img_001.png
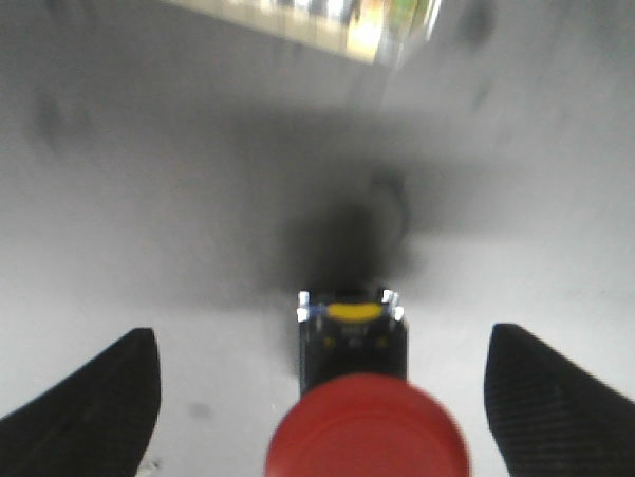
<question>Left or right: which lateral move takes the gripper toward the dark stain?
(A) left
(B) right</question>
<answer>B</answer>
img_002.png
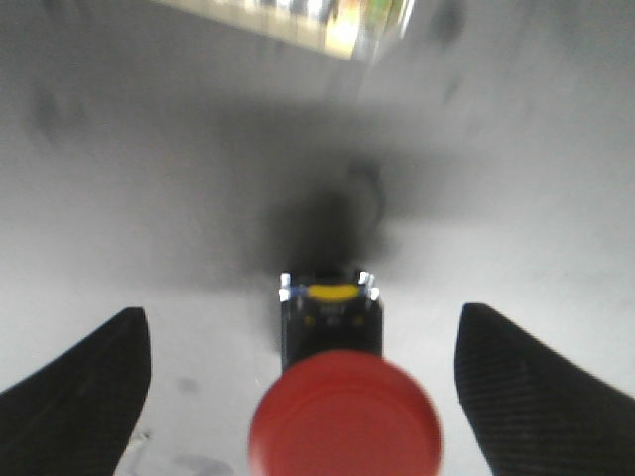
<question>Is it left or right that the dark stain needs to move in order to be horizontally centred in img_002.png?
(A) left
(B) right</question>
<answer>A</answer>
